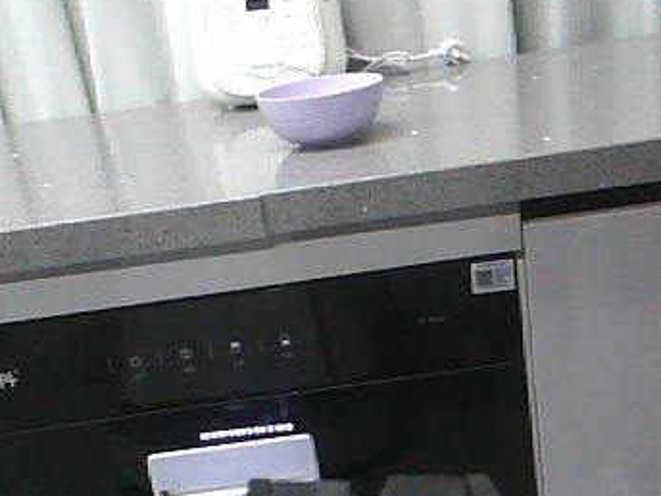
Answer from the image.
- the point at (487, 79) depth (from camera) (cm): 123.5
- distance camera to the point at (596, 481) (cm): 92.5
- camera-to-bowl located at (319, 106) distance (cm): 93.8
- depth at the point at (156, 322) (cm): 88.8
- the point at (477, 164) distance from viewpoint (cm): 83.1
- distance between the bowl located at (319, 106) and the point at (296, 168) (cm): 6.9
- 3D dist the point at (237, 291) to the point at (221, 316) (cm): 2.9
